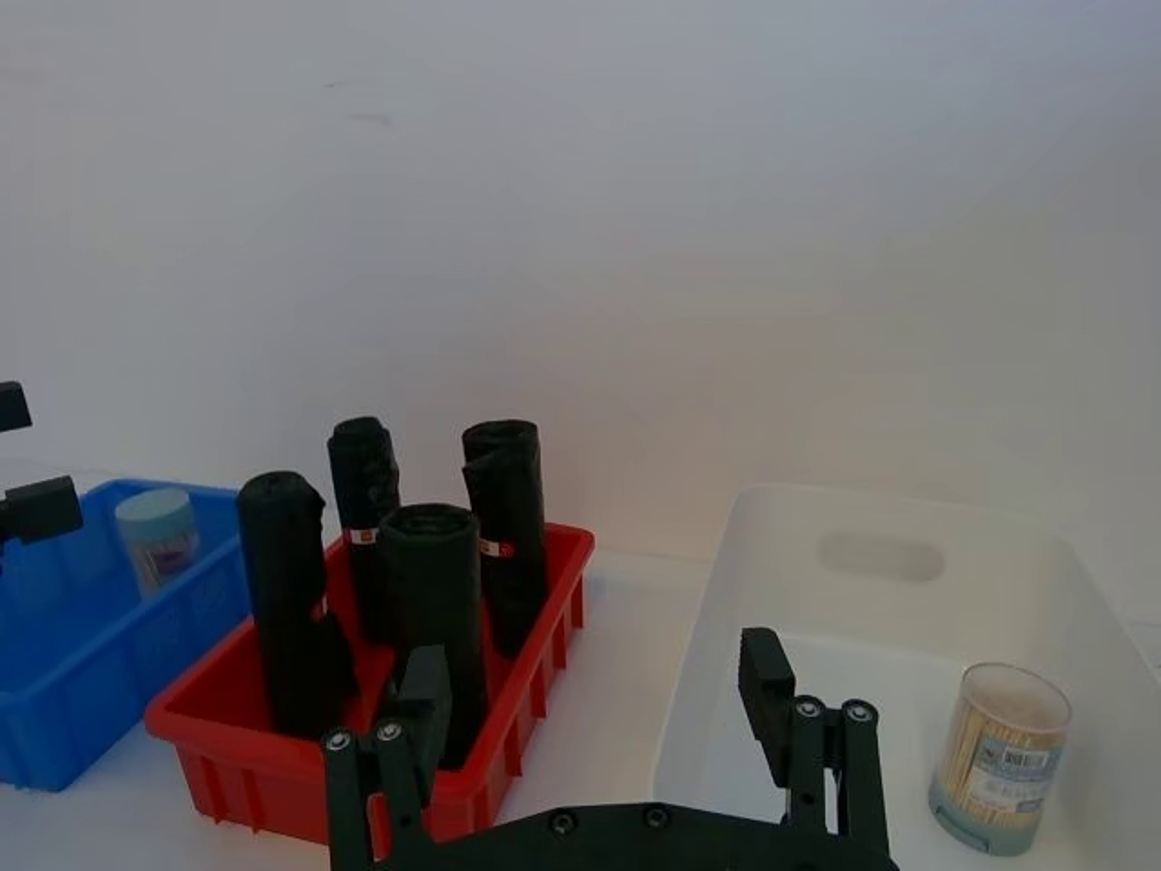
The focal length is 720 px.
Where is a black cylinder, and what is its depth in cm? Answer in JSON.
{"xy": [429, 543], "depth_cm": 32.3}
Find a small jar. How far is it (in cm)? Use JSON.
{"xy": [155, 521], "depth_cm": 51.3}
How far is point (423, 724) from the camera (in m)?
0.146
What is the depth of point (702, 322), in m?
0.532
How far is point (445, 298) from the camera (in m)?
0.587
